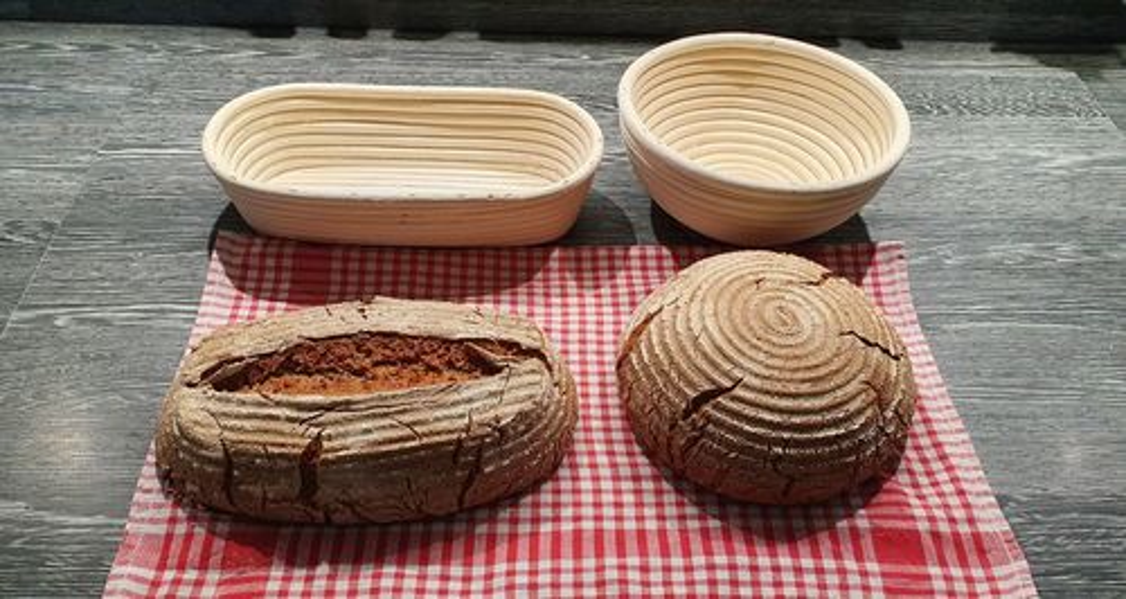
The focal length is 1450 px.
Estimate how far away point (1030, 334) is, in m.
1.045
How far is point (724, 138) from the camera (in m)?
1.143
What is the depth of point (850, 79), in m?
1.101
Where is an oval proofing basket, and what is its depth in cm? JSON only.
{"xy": [406, 165], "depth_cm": 110.9}
